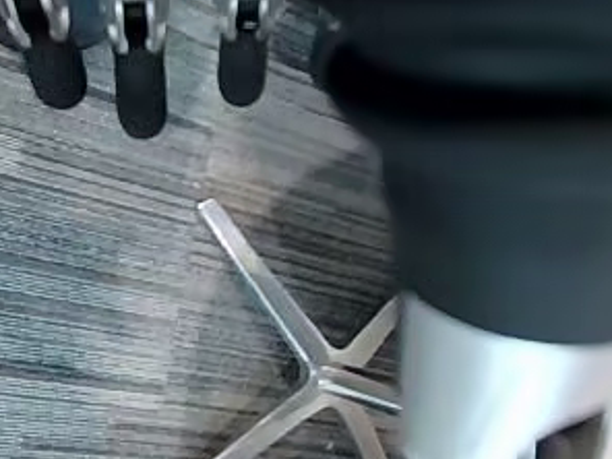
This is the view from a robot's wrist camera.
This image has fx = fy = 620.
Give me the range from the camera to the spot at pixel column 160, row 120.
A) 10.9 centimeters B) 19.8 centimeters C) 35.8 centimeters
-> B
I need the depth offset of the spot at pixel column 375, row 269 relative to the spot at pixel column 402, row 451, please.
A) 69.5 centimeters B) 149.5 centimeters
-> A
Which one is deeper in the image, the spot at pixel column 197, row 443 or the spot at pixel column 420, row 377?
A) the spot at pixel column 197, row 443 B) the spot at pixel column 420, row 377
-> A
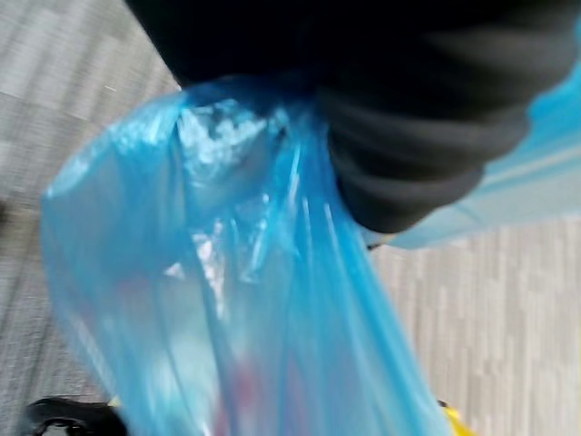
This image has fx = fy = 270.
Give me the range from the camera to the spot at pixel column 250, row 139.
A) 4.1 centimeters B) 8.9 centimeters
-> B
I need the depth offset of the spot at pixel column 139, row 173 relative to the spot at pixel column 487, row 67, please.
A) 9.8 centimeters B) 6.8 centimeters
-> B
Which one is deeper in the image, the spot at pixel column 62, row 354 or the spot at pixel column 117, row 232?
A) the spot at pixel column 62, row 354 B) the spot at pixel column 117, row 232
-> A
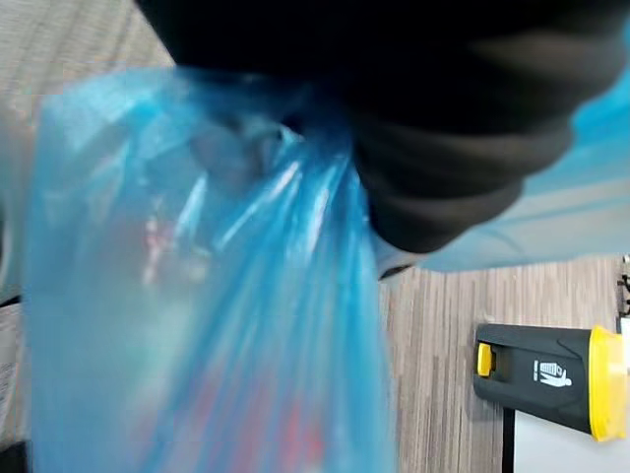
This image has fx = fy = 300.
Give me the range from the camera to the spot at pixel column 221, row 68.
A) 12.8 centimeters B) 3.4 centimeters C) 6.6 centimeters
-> C
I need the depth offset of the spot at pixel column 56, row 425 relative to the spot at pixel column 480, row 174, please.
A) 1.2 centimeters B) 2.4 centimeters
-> B
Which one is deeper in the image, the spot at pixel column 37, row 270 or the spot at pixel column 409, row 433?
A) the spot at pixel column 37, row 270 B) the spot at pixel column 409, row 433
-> B
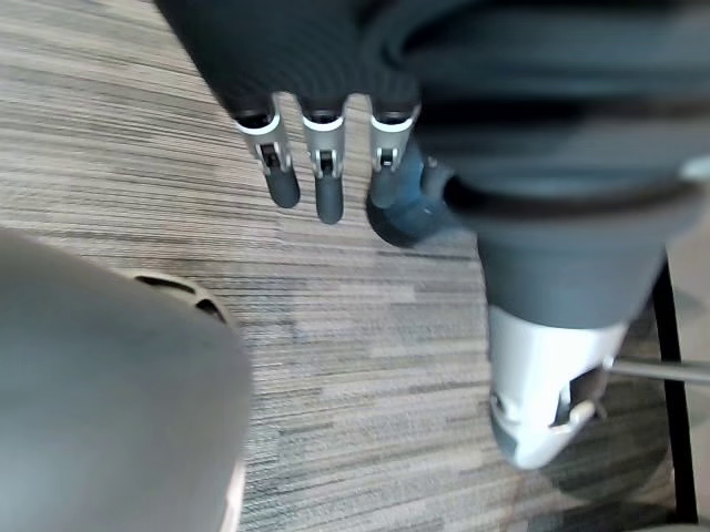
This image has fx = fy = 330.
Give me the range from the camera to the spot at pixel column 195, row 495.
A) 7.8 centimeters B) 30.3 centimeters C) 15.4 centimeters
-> C
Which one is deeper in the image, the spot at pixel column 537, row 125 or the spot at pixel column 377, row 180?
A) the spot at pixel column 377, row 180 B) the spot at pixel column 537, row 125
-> A
